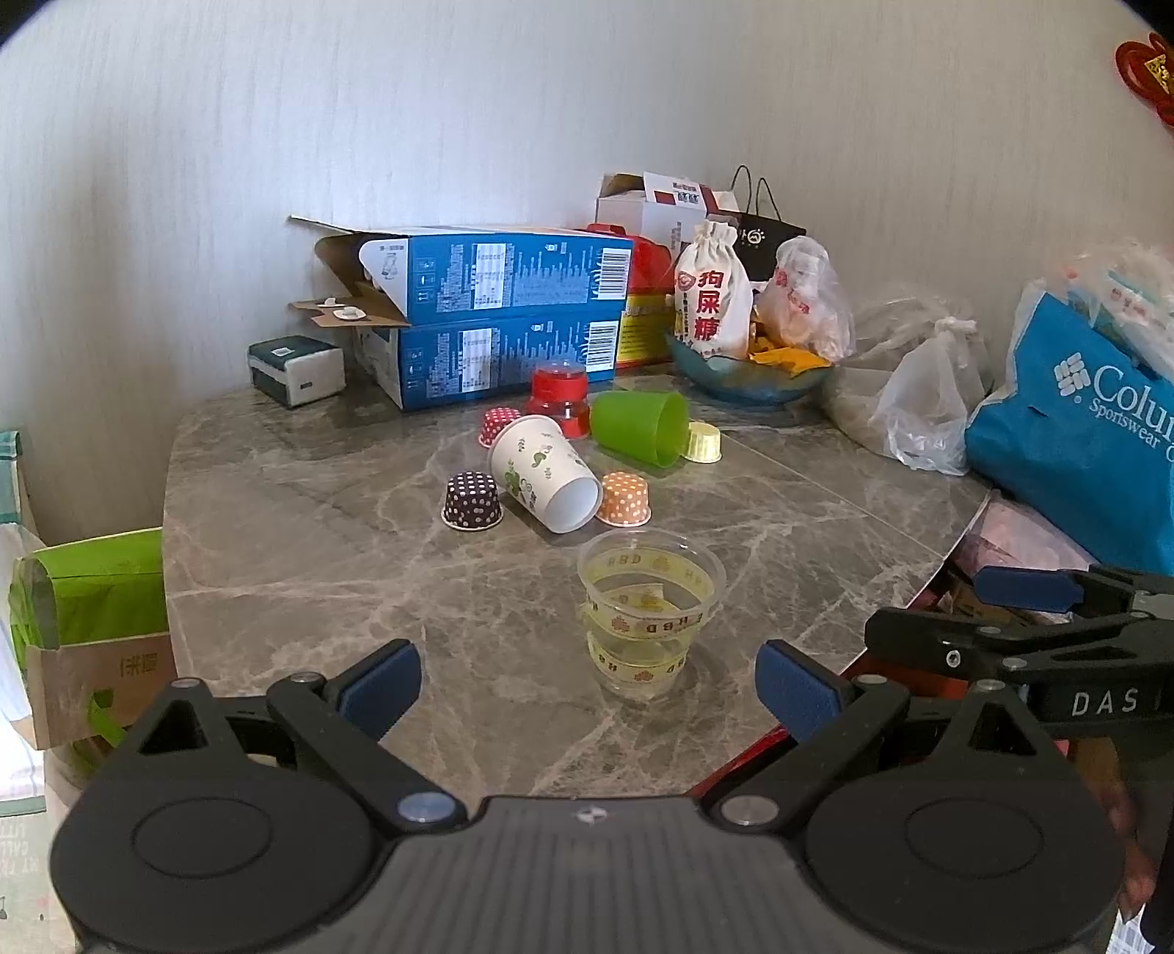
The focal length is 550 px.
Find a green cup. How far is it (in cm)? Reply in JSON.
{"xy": [642, 425], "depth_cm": 50.5}
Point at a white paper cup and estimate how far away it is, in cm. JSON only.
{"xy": [536, 461], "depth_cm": 41.1}
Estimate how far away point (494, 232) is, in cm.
54.9
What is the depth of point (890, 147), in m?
0.747
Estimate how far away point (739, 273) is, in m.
0.650
